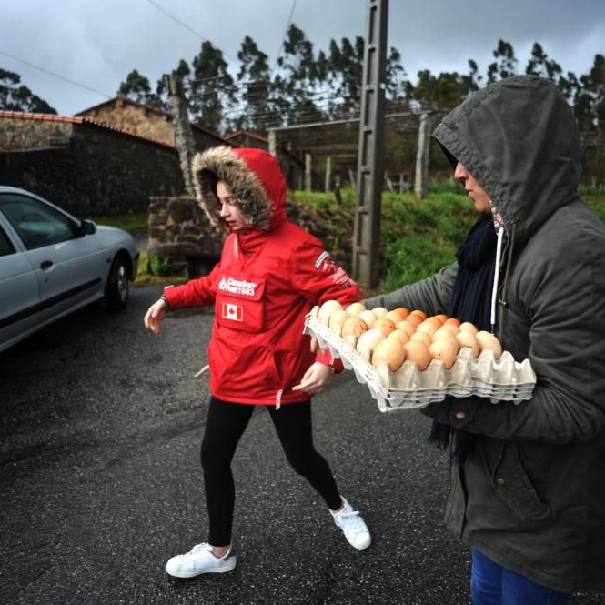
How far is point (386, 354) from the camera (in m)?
1.198
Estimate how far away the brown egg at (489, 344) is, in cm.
124.7
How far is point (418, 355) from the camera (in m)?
1.205
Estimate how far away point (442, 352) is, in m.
1.215
